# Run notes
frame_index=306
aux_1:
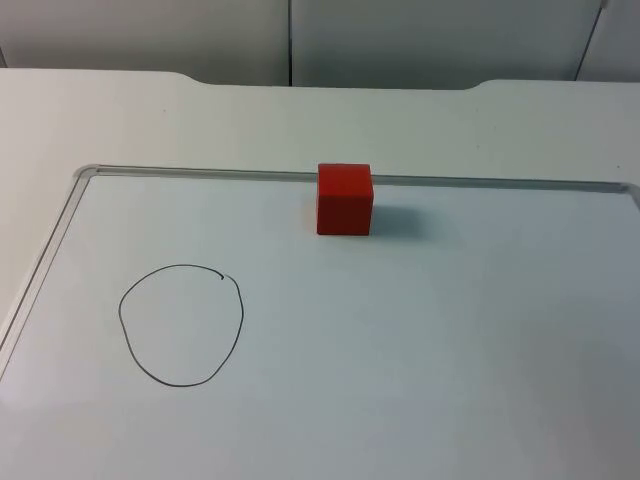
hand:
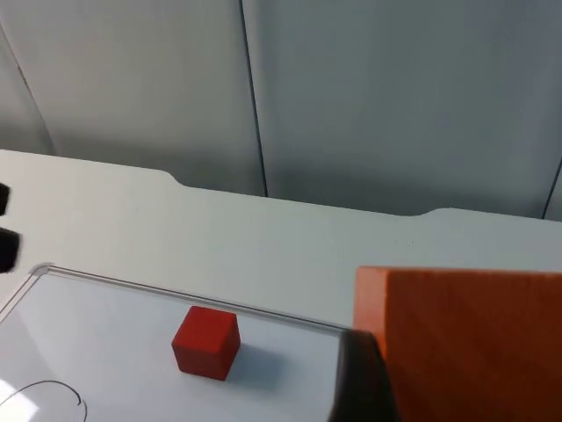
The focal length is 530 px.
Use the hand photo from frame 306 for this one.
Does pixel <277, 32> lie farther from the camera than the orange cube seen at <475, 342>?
Yes.
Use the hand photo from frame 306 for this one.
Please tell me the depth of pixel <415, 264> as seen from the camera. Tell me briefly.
65.8 centimetres, roughly.
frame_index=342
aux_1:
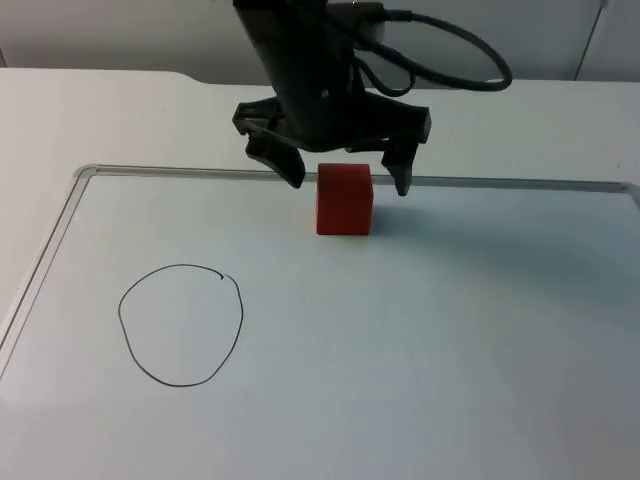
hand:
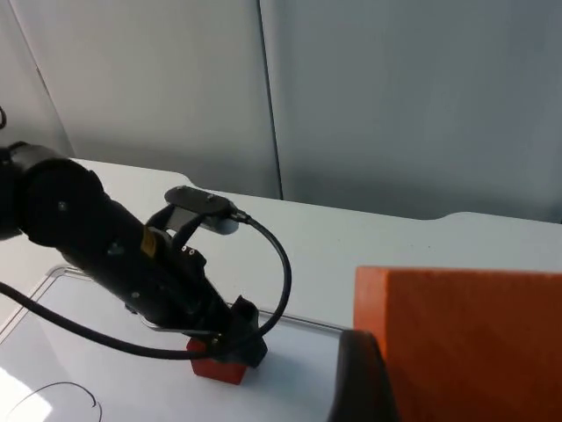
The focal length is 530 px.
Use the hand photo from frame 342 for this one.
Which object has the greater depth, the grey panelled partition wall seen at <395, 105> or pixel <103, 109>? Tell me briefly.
Pixel <103, 109> is deeper.
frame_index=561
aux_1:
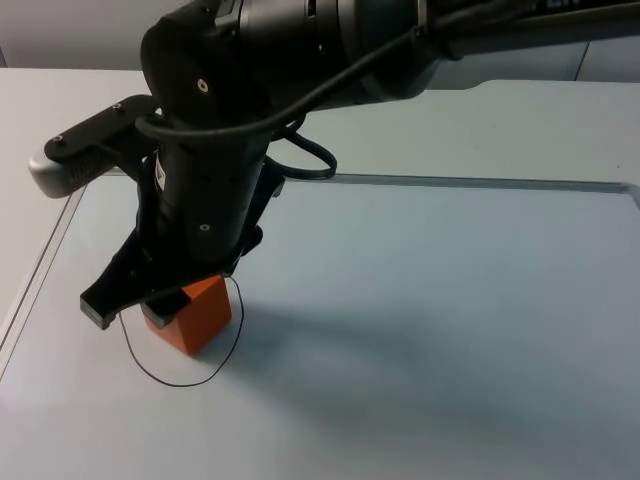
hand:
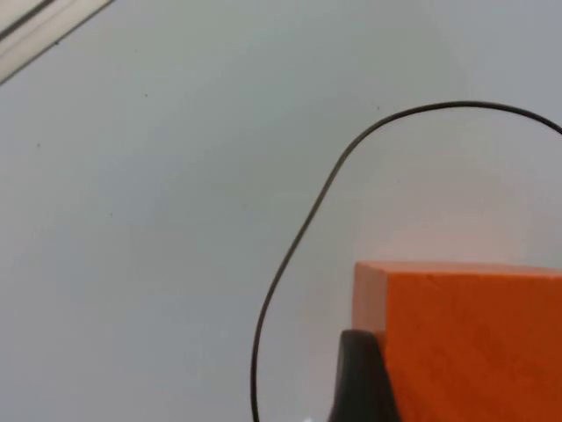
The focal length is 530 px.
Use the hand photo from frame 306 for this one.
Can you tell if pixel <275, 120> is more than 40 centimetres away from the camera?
Yes.
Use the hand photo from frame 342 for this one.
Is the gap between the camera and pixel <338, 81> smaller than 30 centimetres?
No.
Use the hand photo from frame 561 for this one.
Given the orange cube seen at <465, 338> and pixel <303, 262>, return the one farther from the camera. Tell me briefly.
Pixel <303, 262> is deeper.
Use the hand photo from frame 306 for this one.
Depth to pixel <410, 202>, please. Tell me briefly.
That's 77.9 centimetres.
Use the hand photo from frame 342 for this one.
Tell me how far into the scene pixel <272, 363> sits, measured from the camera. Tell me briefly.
56.1 centimetres, roughly.
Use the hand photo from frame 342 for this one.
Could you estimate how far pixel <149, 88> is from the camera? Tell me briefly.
It's roughly 79.9 centimetres from the lens.
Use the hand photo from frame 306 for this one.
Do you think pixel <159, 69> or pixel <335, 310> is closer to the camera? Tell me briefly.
Pixel <335, 310> is in front.
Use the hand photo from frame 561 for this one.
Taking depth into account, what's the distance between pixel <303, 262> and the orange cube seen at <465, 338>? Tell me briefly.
~6.1 centimetres
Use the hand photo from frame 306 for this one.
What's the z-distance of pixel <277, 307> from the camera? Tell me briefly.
61.9 centimetres or so.
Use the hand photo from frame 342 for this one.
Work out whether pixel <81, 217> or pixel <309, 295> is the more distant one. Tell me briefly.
It would be pixel <309, 295>.
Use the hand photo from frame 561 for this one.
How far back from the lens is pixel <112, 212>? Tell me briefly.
Around 15.4 centimetres.
